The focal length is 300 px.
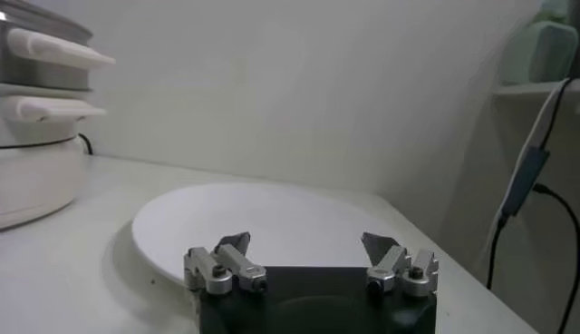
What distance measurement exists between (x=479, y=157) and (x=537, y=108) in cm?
15.4

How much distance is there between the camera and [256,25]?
1.967 feet

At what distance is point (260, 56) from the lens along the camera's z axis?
0.614 meters

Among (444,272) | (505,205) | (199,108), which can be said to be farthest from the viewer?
(199,108)

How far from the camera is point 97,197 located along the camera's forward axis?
429 mm

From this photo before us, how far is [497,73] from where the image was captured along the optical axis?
0.666 m

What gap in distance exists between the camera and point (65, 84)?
329 mm

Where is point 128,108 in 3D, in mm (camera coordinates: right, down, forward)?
(-346, -125, 619)

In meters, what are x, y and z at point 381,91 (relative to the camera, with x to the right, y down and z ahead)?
(0.195, -0.169, 0.652)

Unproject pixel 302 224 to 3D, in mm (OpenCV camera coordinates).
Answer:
(13, 82, 436)

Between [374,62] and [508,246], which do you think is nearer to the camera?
[374,62]

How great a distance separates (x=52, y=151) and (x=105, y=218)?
9.8 centimetres

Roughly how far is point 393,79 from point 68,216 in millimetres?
626

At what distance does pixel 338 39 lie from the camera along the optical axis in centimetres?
61.8

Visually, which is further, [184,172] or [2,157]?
[184,172]

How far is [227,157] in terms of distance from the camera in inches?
25.97

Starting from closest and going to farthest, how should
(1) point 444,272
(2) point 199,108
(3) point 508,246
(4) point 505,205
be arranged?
1. (1) point 444,272
2. (4) point 505,205
3. (2) point 199,108
4. (3) point 508,246

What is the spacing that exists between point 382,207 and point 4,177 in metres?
0.575

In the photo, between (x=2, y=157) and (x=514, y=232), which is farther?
(x=514, y=232)

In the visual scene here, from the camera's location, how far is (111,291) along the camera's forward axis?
0.813 ft

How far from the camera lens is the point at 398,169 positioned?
0.700 metres

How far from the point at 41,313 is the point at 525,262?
0.906m

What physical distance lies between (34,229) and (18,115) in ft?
0.414
